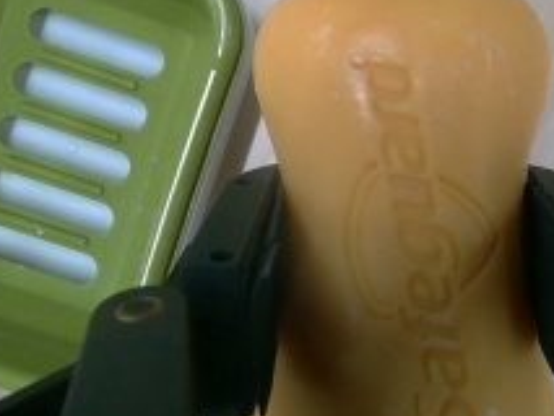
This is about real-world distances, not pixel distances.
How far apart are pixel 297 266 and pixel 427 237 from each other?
0.02 meters

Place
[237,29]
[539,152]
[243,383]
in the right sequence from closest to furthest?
[243,383]
[237,29]
[539,152]

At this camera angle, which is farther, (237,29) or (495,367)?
(237,29)

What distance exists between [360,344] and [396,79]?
0.04m

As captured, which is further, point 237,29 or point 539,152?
point 539,152

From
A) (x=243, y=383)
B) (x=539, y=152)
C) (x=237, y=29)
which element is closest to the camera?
(x=243, y=383)

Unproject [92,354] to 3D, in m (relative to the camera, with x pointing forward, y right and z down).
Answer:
(0.064, -0.019, 0.016)

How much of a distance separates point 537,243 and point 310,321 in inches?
1.46

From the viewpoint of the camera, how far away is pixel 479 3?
7.6cm

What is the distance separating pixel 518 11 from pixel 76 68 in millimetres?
145

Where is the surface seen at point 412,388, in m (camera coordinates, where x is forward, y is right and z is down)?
(0.081, 0.020, 0.026)

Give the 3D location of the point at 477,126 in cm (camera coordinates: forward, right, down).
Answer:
(7.8, 2.9, -1.2)

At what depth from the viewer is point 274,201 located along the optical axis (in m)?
0.09

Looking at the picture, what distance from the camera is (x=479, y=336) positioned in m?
0.08

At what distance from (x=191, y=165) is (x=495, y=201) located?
0.313 ft

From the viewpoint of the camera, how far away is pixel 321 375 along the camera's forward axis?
86 mm

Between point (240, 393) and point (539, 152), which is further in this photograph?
point (539, 152)

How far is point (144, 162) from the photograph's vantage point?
18.6 centimetres

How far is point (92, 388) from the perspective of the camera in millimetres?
60

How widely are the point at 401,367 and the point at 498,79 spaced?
0.144ft

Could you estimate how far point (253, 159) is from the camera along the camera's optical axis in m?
0.19

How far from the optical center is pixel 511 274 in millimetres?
84

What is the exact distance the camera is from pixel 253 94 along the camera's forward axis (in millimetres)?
186
